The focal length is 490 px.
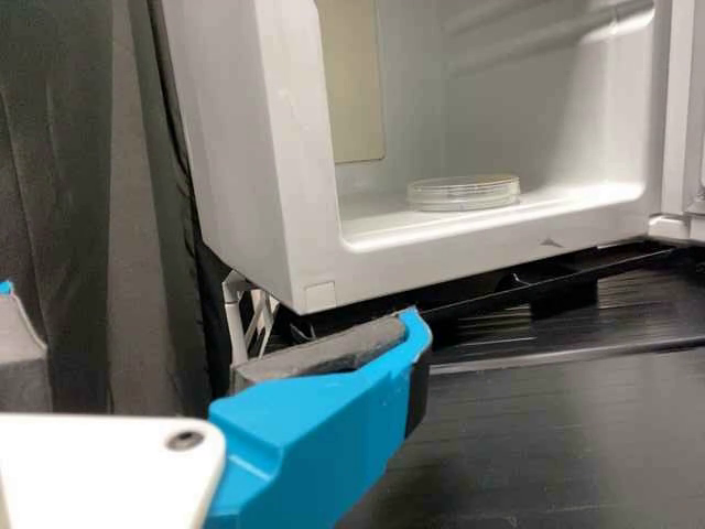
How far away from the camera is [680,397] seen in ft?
0.80

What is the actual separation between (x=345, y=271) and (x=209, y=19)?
0.22 meters

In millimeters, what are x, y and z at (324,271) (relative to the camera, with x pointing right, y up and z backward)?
(-16, -7, -325)

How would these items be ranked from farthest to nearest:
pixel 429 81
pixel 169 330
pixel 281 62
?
pixel 169 330
pixel 429 81
pixel 281 62

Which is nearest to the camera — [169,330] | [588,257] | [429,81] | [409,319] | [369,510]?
[409,319]

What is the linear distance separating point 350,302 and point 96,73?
0.71 m

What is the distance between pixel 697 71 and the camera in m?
0.37

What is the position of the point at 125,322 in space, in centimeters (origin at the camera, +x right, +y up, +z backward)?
(-40.6, -11.2, -90.4)

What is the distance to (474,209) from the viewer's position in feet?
1.41

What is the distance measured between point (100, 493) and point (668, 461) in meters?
0.21

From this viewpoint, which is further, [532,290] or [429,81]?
[429,81]

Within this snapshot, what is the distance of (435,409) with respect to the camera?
0.857ft

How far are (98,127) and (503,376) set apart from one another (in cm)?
80.0

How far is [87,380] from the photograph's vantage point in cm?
87.3

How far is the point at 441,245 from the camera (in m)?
0.36

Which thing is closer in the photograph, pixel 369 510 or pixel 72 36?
pixel 369 510

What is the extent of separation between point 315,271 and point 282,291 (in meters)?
0.04

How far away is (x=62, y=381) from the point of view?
827mm

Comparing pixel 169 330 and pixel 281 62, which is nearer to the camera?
pixel 281 62

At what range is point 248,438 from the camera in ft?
0.27

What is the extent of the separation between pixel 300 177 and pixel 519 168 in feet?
1.05

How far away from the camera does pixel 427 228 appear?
1.232 ft

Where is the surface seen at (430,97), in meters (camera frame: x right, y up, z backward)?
(0.107, 0.215, -0.656)
